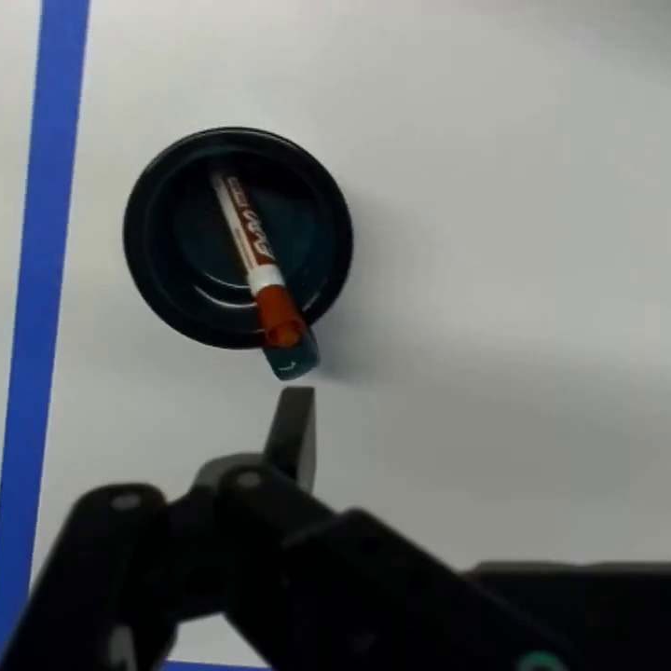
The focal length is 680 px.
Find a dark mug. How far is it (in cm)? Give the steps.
Location: (138, 271)
Edges: (123, 238), (351, 238)
Apparent size = 351 - 123 = 228 px
Actual size ~ 10.4 cm
Depth = focal length * actual size / apparent size = 680 * 10.4 / 228 = 31.0 cm
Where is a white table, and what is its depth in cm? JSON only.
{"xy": [557, 280], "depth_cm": 43.4}
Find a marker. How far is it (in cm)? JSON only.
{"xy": [252, 234], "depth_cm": 33.6}
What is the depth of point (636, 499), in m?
0.490
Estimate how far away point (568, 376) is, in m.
0.454
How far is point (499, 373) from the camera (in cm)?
44.7
